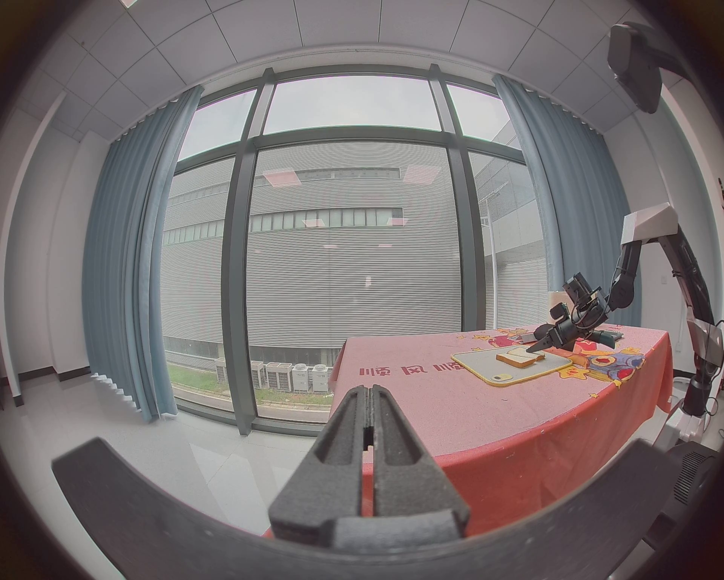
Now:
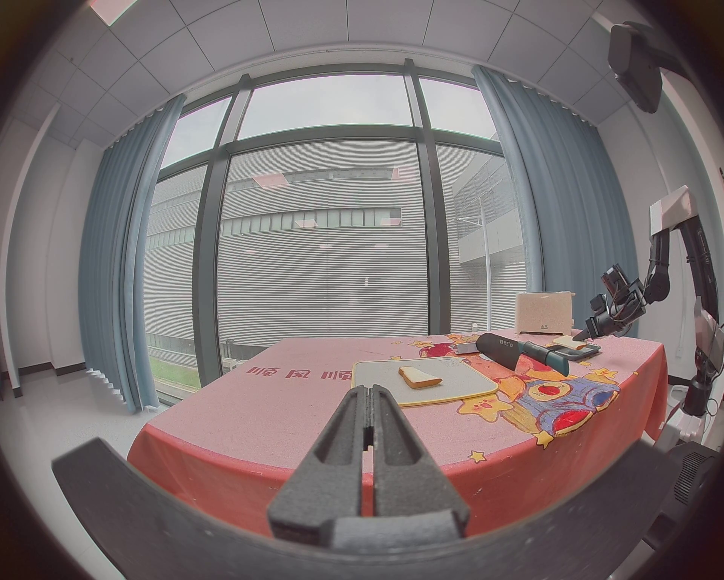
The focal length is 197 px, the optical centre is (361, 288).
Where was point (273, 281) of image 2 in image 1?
[310, 280]
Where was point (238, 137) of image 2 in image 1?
[263, 132]
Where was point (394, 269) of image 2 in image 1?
[431, 269]
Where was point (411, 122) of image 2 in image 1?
[438, 127]
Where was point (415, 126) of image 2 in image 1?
[444, 131]
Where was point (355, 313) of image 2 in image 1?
[394, 311]
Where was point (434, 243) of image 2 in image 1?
[470, 244]
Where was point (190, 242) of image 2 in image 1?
[214, 239]
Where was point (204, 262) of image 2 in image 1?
[234, 260]
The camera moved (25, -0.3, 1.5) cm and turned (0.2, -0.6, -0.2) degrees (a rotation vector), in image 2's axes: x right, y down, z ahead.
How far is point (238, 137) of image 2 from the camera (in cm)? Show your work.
Match in image 1: (263, 132)
Lens distortion: too large to triangulate
Depth by eye ≈ 117.8 cm
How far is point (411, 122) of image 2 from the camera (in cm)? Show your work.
Match in image 1: (438, 127)
Lens distortion: too large to triangulate
Depth by eye ≈ 116.2 cm
